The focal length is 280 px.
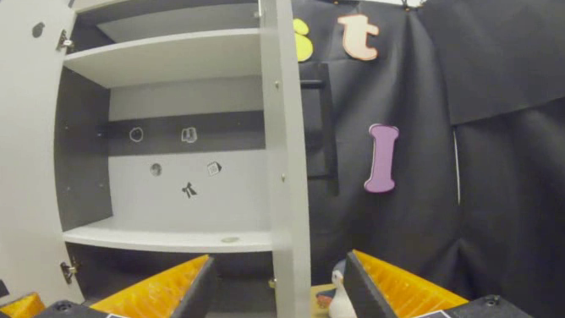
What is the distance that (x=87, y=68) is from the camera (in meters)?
0.497

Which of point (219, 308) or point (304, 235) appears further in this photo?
point (219, 308)

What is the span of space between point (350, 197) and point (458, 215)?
0.519 m

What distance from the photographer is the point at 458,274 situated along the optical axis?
92.6 centimetres

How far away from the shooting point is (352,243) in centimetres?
102.9

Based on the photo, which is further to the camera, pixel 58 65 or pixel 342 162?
pixel 342 162

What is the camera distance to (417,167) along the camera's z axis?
1001 mm

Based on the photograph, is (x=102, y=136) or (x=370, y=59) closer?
(x=102, y=136)

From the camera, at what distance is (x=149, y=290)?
0.100 m

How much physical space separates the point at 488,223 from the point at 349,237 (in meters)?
0.584

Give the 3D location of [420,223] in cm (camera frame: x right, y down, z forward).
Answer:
(57.9, 30.8, 99.8)

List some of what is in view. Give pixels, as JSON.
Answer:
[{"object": "wall", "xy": [558, 179]}]

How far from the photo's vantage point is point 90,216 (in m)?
0.583

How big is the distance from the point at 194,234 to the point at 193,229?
56 millimetres

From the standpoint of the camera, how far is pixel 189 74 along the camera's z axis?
668mm

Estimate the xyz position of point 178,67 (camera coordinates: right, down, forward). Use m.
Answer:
(-0.260, -0.260, 0.604)

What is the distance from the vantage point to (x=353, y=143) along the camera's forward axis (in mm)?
1013

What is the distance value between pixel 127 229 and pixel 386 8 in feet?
4.629
